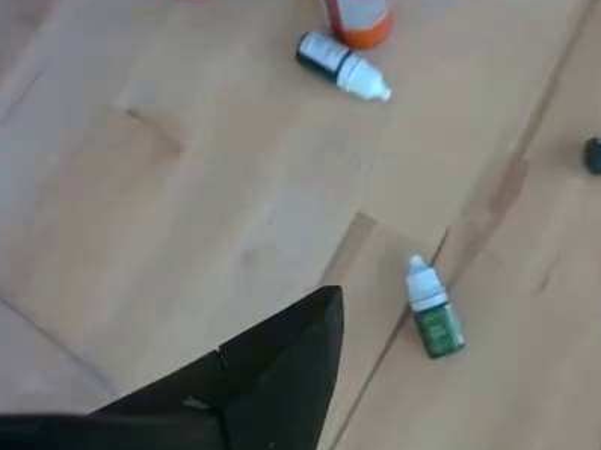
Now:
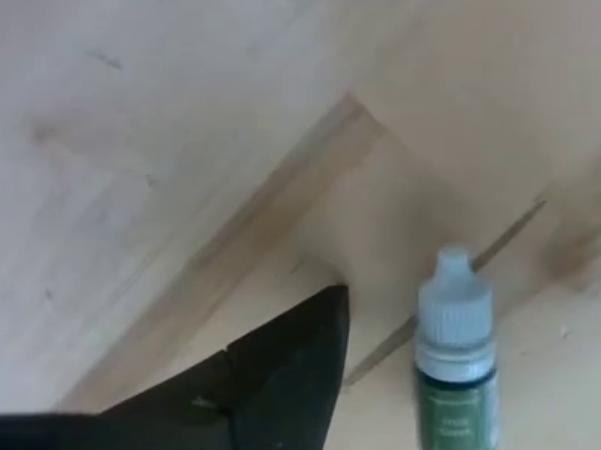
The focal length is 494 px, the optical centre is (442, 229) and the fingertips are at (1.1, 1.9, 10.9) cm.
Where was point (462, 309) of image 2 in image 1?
[423, 274]
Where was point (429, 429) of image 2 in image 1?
[427, 338]
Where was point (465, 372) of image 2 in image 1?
[433, 301]
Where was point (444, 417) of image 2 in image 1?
[430, 326]
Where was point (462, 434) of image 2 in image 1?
[442, 333]
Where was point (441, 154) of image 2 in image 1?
[400, 223]
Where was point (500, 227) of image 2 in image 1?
[434, 247]
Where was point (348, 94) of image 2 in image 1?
[358, 212]
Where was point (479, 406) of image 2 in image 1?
[445, 317]
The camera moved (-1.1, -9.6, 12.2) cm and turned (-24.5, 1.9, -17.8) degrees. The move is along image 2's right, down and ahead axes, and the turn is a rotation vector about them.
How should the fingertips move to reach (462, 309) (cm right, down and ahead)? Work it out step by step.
In image 1: (423, 274)
Lens distortion: small
Without the rotation = (423, 274) rotated by (24.5, -1.9, 17.8) degrees = (426, 48)
Shift in y = 48 − 309 = -261 px
Pixels from centre = 48 − 229 = -181 px
Depth = (focal length × move down − pixels from centre × move ahead) ÷ shift = (494 × (-9.6) − (-181) × 12.2) ÷ (-261) = (-4742.4 − (-2208.2)) ÷ (-261) = -2534.2 ÷ (-261) = 9.7 cm
Right of the camera = (x − centre x) × depth ÷ focal length = (462 − 442) × 9.7 ÷ 494 = 0.4 cm
Down from the camera = (y − centre y) × depth ÷ focal length = (309 − 229) × 9.7 ÷ 494 = 1.6 cm
Offset = (right, down, depth) − fingertips = (0.4, 1.6, 9.7) − (1.1, 1.9, 10.9) = (-0.7, -0.3, -1.2) cm
Would closing now pinch that exact spot? yes
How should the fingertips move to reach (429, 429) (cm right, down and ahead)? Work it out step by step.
In image 1: (427, 338)
Lens distortion: small
Without the rotation = (427, 338) rotated by (24.5, -1.9, 17.8) degrees = (411, 114)
Shift in y = 114 − 429 = -315 px
Pixels from centre = 114 − 229 = -115 px
Depth = (focal length × move down − pixels from centre × move ahead) ÷ shift = (494 × (-9.6) − (-115) × 12.2) ÷ (-315) = (-4742.4 − (-1403)) ÷ (-315) = -3339.4 ÷ (-315) = 10.6 cm
Right of the camera = (x − centre x) × depth ÷ focal length = (429 − 442) × 10.6 ÷ 494 = -0.3 cm
Down from the camera = (y − centre y) × depth ÷ focal length = (429 − 229) × 10.6 ÷ 494 = 4.3 cm
Offset = (right, down, depth) − fingertips = (-0.3, 4.3, 10.6) − (1.1, 1.9, 10.9) = (-1.4, 2.4, -0.3) cm
Would closing now pinch that exact spot? no
